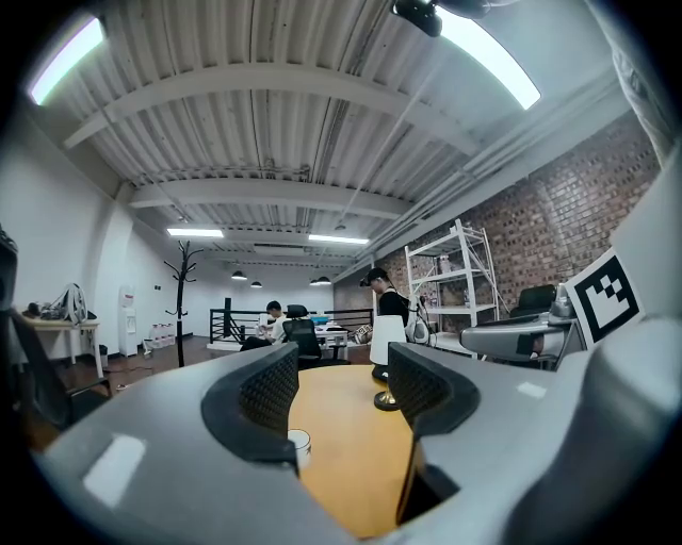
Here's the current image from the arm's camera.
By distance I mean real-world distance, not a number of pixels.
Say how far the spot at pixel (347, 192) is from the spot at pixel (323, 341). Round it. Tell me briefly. 3.2 m
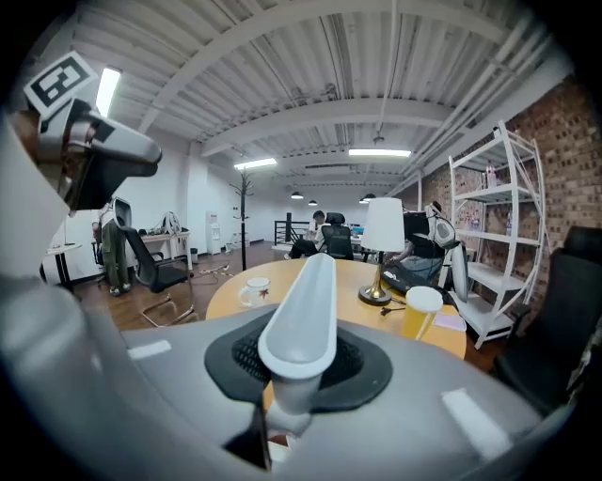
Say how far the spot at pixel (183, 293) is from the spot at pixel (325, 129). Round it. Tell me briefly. 3.7 m
